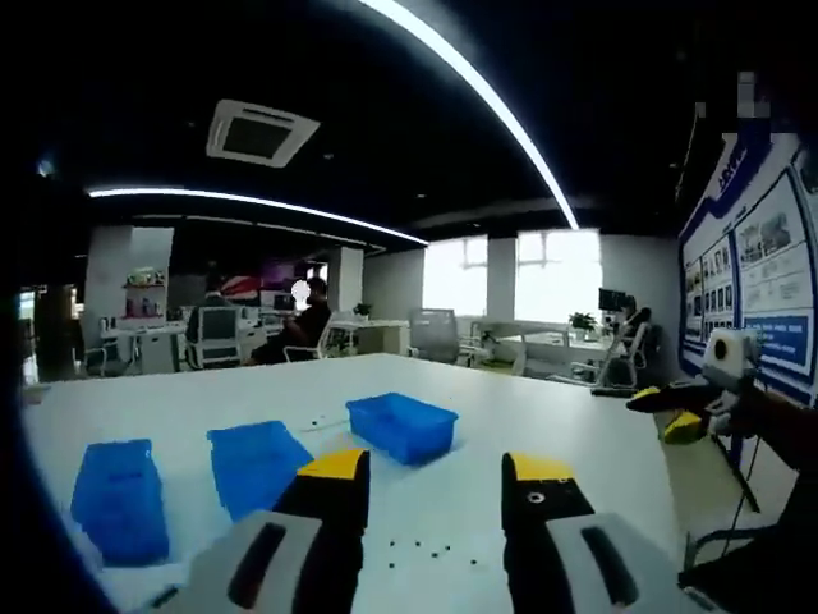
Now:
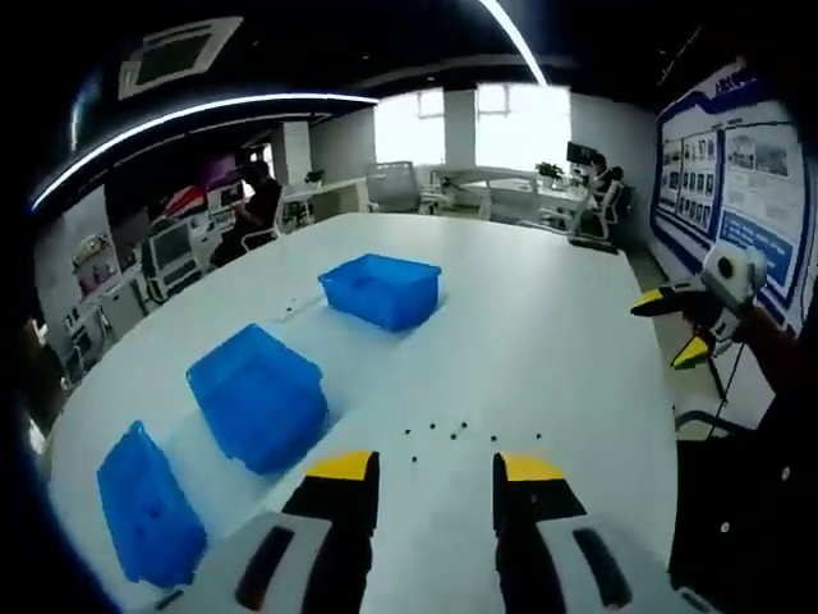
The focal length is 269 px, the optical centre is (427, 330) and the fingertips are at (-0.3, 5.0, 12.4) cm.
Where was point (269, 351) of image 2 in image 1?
[287, 447]
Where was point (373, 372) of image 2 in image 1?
[378, 493]
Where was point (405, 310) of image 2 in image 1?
[419, 447]
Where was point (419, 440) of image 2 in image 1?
[402, 552]
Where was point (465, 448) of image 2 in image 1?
[446, 566]
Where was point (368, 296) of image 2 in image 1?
[387, 429]
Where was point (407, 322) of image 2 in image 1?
[419, 458]
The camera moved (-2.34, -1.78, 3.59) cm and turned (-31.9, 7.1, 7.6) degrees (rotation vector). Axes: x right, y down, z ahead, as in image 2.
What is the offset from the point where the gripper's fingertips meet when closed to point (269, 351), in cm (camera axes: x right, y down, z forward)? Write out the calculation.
In image 1: (287, 447)
Lens distortion: too large to triangulate
Depth by eye ≈ 29.5 cm
Right of the camera ≈ -20.0 cm
Down from the camera ≈ 2.5 cm
From the fingertips = (right, down, depth) − fingertips = (-20.0, 2.5, 29.5) − (-0.3, 5.0, 12.4) = (-19.7, -2.5, 17.1) cm
Between the fingers? no
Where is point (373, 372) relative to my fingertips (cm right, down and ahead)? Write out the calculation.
In image 1: (378, 493)
Lens distortion: too large to triangulate
Depth by eye ≈ 30.5 cm
Right of the camera ≈ -6.3 cm
Down from the camera ≈ 4.9 cm
From the fingertips = (right, down, depth) − fingertips = (-6.3, 4.9, 30.5) − (-0.3, 5.0, 12.4) = (-6.0, -0.1, 18.1) cm
Between the fingers? no
